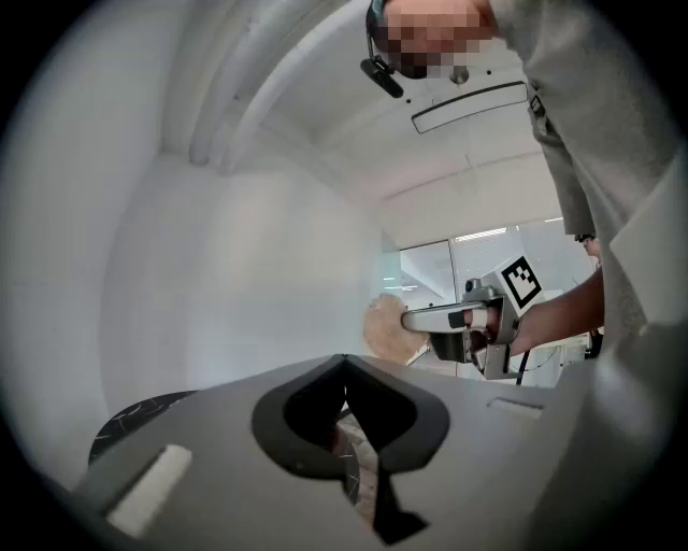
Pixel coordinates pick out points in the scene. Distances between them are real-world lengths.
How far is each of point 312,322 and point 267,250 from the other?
2.228 feet

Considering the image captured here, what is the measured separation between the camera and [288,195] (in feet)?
4.306

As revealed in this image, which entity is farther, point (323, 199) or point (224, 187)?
point (323, 199)

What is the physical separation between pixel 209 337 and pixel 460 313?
1138mm

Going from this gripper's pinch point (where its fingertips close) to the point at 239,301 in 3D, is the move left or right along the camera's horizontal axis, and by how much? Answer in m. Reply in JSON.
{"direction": "left", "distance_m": 0.675}

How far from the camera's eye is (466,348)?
189 millimetres

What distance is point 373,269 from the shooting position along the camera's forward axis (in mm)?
2139

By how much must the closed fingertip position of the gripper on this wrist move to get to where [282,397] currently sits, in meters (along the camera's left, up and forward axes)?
(0.035, 0.000, -0.052)

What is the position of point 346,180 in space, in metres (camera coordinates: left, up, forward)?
(-0.039, 1.282, 2.007)

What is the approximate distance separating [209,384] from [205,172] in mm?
1371

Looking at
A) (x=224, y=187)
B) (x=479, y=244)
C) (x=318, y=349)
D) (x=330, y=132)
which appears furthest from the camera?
(x=479, y=244)

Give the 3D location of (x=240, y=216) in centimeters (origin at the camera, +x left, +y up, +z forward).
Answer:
(72.5, 40.9, 98.9)

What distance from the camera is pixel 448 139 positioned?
1.462 meters

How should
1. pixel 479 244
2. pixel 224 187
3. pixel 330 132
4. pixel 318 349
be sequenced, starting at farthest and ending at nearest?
pixel 479 244 > pixel 330 132 > pixel 318 349 > pixel 224 187

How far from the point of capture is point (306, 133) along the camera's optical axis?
5.189ft

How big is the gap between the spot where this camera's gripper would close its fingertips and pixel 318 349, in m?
1.353

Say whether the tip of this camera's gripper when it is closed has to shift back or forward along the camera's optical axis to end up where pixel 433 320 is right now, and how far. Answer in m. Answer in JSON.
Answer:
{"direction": "forward", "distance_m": 0.073}

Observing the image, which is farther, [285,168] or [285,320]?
[285,168]

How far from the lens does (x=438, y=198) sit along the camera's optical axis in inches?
83.63

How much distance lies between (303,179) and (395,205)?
1571 millimetres

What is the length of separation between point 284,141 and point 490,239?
125.90 inches

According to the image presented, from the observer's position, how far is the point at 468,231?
2212mm

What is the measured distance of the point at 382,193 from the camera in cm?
230.1

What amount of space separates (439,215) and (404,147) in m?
1.173

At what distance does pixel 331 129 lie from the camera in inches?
61.25

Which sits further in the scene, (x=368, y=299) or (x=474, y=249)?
(x=474, y=249)

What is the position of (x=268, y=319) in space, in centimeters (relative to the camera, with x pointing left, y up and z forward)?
(52.6, -30.7, 104.8)
